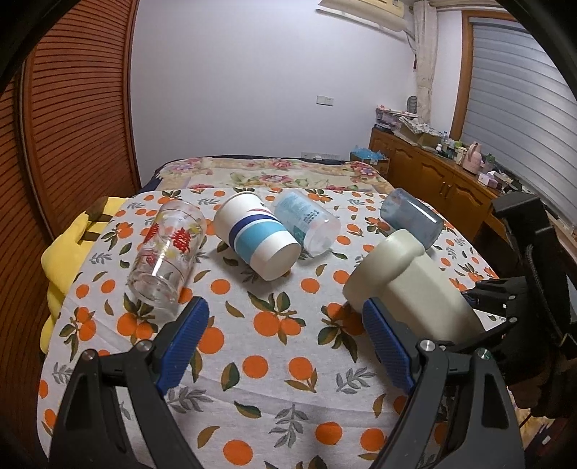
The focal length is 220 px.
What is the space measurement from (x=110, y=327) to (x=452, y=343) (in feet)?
0.966

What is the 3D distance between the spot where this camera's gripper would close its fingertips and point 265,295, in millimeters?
95

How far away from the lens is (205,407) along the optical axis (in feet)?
0.402

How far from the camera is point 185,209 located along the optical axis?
0.222 metres

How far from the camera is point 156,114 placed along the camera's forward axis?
1.577 meters

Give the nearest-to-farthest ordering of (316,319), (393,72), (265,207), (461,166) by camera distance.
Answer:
(316,319), (265,207), (461,166), (393,72)

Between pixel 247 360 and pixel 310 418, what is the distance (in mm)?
71

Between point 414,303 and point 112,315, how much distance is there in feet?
0.906

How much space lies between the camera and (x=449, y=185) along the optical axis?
1236mm

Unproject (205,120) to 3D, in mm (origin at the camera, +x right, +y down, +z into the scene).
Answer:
(-761, -1111, 1756)

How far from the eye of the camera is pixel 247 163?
1.280 meters

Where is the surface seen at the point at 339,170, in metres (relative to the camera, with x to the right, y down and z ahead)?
(0.345, -0.447, 1.365)

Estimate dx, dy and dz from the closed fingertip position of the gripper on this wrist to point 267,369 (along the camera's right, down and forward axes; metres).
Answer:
(-0.015, 0.071, 0.027)

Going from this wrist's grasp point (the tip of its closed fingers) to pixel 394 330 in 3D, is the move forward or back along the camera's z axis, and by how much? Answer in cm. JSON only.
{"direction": "back", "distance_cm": 4.9}

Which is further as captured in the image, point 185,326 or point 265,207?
point 265,207

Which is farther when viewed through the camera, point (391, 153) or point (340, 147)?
point (340, 147)

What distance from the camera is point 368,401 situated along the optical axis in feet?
0.451

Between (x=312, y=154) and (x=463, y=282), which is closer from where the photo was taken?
(x=463, y=282)

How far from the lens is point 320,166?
1.376 metres

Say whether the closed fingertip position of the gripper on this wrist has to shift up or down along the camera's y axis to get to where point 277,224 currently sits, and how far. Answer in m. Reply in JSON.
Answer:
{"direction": "up", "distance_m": 0.050}

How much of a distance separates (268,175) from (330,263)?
990 millimetres

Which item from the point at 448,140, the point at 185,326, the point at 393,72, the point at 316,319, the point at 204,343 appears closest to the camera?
the point at 185,326

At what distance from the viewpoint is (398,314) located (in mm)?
149

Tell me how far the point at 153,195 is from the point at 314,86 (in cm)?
201.5

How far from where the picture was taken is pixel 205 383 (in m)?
0.139

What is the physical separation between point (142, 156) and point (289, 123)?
152.6cm

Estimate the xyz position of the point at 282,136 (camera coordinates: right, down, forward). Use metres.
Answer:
(-0.042, -1.016, 2.020)
